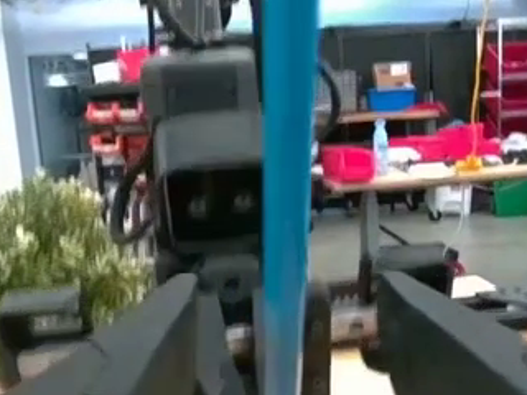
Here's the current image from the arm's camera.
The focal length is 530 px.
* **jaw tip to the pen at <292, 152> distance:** 4cm.
